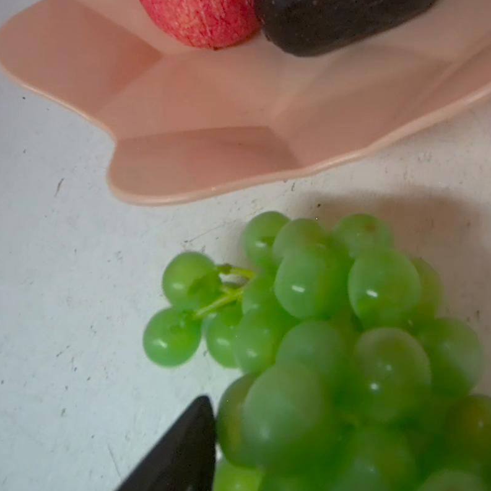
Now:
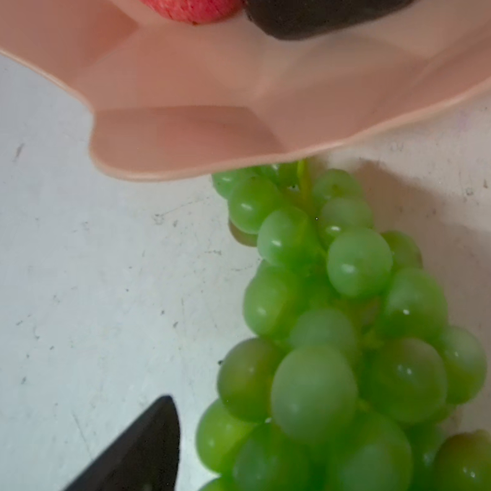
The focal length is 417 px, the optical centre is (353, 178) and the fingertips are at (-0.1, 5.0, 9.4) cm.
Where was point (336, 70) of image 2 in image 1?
[356, 82]
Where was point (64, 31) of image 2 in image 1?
[92, 67]
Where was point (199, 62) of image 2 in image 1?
[220, 85]
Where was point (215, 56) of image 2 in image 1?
[235, 78]
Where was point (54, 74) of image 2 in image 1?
[79, 107]
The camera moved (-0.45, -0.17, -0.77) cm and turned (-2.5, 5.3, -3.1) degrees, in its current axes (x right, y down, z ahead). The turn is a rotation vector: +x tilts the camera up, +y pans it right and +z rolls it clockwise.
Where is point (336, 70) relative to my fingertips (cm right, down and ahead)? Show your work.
In image 1: (356, 82)
Lens distortion: small
Without the rotation = (356, 82) rotated by (2.5, -5.3, 3.1) degrees = (323, 62)
Shift in x = 323 - 336 = -13 px
Pixels from centre = 323 - 353 = -30 px
Depth = (focal length * move right - pixels from centre * move ahead) / shift = (417 * (-0.45) - (-30) * (-0.77)) / (-13) = (-187.65 - 23.1) / (-13) = -210.75 / (-13) = 16.2 cm
Right of the camera ~ -0.7 cm
Down from the camera ~ -3.9 cm
Offset = (right, down, depth) - fingertips = (-0.7, -3.9, 16.2) - (-0.1, 5.0, 9.4) = (-0.6, -8.9, 6.8) cm
Is that point where the fingertips would close? no
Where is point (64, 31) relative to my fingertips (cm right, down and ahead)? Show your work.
In image 1: (92, 67)
Lens distortion: small
Without the rotation = (92, 67) rotated by (2.5, -5.3, 3.1) degrees = (38, 23)
Shift in x = 38 - 64 = -26 px
Pixels from centre = 38 - 353 = -315 px
Depth = (focal length * move right - pixels from centre * move ahead) / shift = (417 * (-0.45) - (-315) * (-0.77)) / (-26) = (-187.65 - 242.55) / (-26) = -430.2 / (-26) = 16.5 cm
Right of the camera ~ -11.4 cm
Down from the camera ~ -5.5 cm
Offset = (right, down, depth) - fingertips = (-11.4, -5.5, 16.5) - (-0.1, 5.0, 9.4) = (-11.3, -10.5, 7.1) cm
Is that point where the fingertips would close? no
